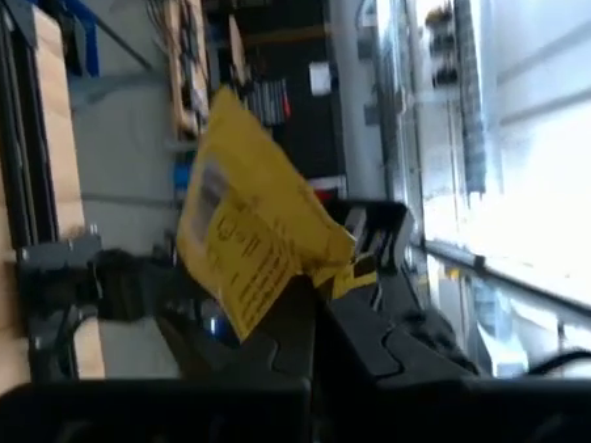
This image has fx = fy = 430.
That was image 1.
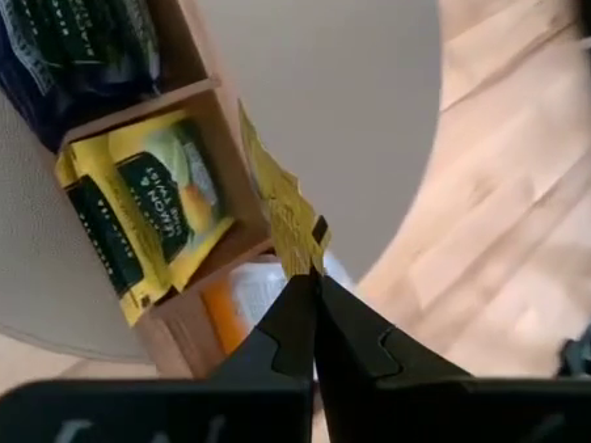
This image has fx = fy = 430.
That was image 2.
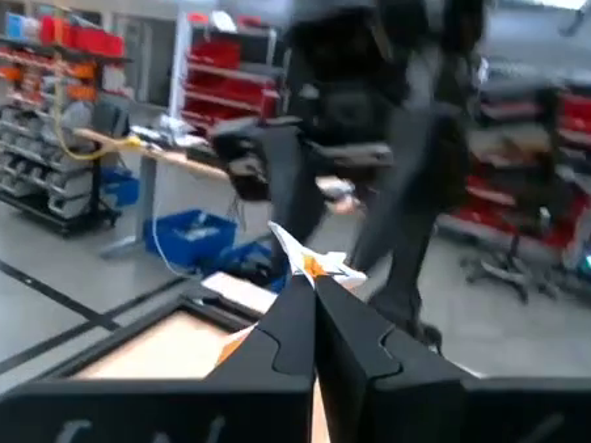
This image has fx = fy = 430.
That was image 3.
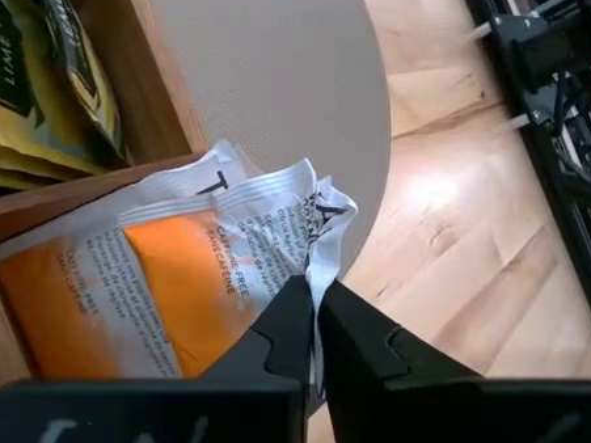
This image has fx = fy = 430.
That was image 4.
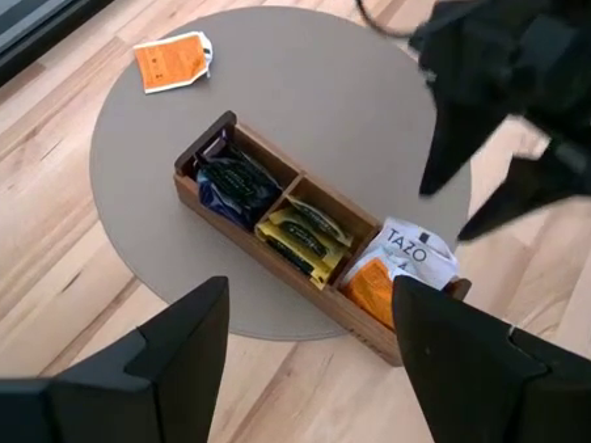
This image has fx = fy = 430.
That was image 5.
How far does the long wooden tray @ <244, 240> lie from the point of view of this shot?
0.34 meters.
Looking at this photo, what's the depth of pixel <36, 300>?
0.34 meters.
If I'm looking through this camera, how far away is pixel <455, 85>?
0.26 meters.
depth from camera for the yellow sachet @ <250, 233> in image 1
0.12 meters.
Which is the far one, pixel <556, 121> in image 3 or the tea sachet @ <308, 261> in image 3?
Pixel <556, 121> in image 3.
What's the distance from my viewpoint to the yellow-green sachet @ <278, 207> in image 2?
0.12 meters.
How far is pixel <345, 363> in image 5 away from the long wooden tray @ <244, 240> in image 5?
0.13 meters.
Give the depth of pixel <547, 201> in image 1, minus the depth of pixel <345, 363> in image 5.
2.70 meters.
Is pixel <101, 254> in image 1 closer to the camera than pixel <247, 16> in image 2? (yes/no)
No.
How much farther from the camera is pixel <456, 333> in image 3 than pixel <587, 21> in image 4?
2.28 meters.
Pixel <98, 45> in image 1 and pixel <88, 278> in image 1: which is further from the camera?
Pixel <98, 45> in image 1.
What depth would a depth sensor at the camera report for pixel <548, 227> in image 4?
0.48 meters.
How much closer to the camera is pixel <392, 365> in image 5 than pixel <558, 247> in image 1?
2.55 meters.
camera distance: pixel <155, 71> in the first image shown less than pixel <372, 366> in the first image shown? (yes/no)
No.
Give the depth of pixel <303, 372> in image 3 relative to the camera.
0.06 meters.
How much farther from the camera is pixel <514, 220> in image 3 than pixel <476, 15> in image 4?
3.25 meters.
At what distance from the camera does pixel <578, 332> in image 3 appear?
3.05 meters.
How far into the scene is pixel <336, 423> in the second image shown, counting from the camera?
0.08 meters.
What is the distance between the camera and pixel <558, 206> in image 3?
3.58 meters.
